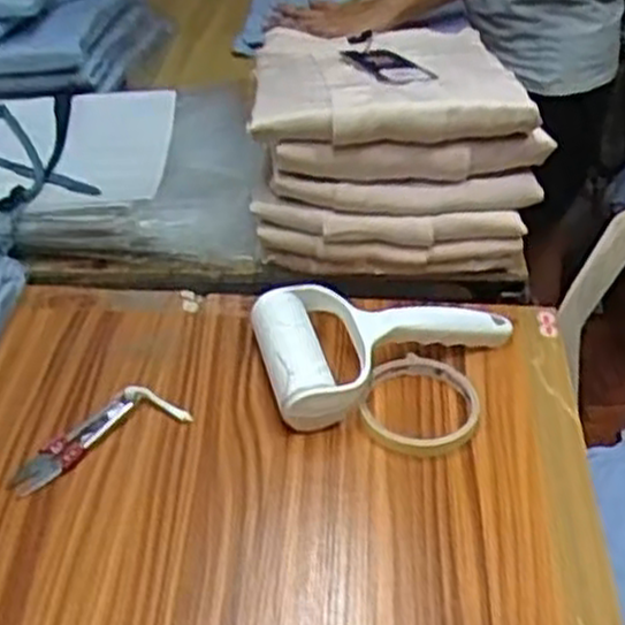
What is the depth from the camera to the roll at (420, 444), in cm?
63.6
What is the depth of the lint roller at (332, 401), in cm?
66.6
